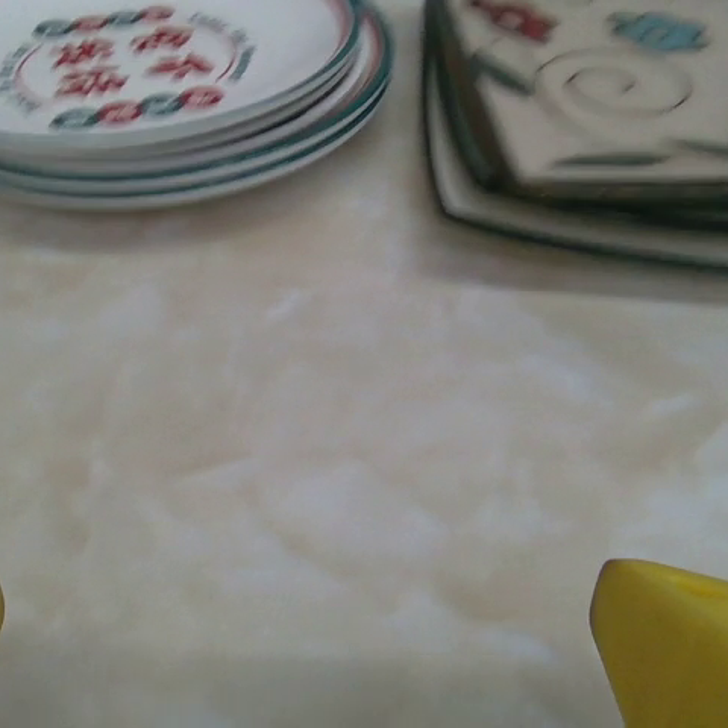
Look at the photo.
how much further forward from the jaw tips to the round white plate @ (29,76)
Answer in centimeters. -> Close to 18.9 centimeters.
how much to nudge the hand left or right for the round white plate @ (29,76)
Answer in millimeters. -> Roughly 105 millimeters to the left.
